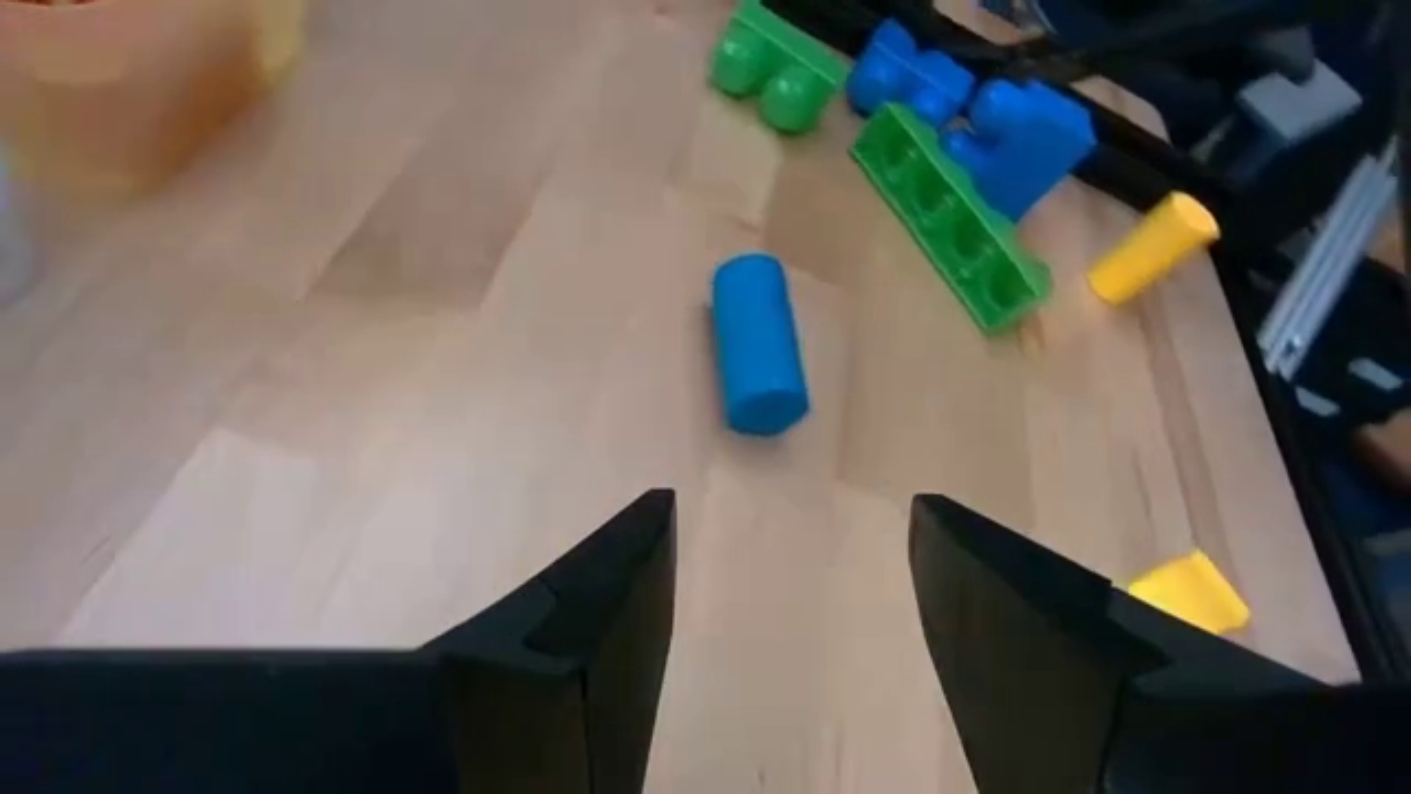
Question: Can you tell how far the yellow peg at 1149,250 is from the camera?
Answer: Approximately 38 centimeters.

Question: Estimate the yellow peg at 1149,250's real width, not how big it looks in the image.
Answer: Approximately 3 centimeters.

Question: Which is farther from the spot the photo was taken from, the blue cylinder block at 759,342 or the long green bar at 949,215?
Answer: The long green bar.

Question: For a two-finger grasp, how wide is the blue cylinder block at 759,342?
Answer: Approximately 3 centimeters.

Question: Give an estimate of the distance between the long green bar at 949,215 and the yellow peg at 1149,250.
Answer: Approximately 13 centimeters.

